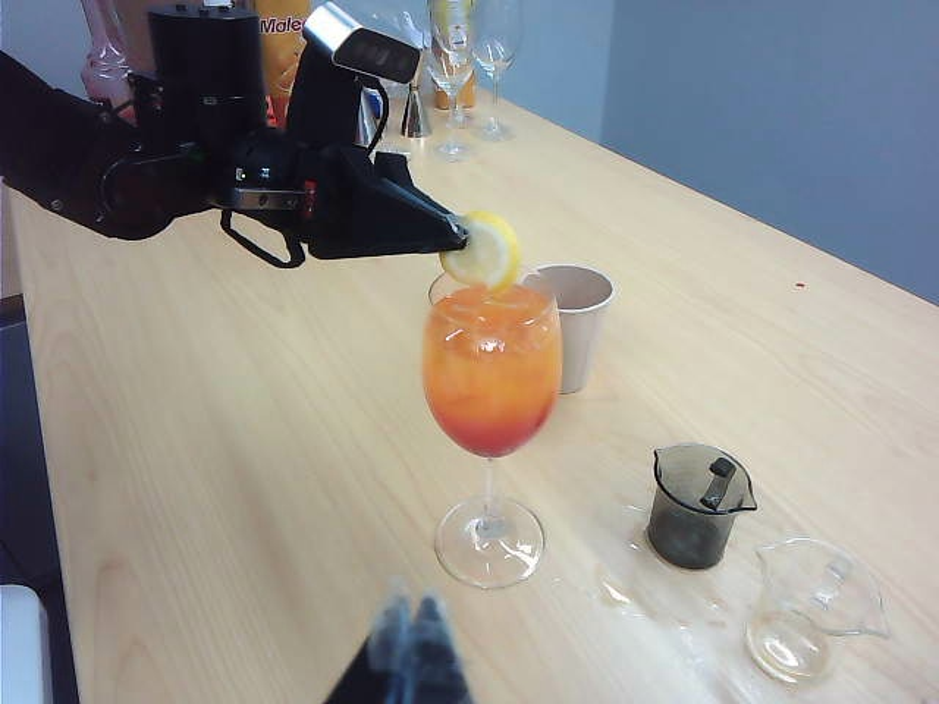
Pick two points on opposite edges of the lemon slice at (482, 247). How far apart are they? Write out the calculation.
True size ≈ 3.8 cm
Edges: (478, 283), (487, 214)
Size in pixels = √((487 - 478)² + (283 - 214)²) = 70 px
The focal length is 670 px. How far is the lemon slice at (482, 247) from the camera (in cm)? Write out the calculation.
Distance from the camera = focal length × true size / size in pixels = 670 × 3.8 / 70 = 36.4 cm
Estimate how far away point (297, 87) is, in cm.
35.8
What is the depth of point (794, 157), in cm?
175.7
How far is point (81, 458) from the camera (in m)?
0.52
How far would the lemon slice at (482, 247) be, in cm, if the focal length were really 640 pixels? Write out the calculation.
Distance from the camera = focal length × true size / size in pixels = 640 × 3.8 / 70 = 34.7 cm
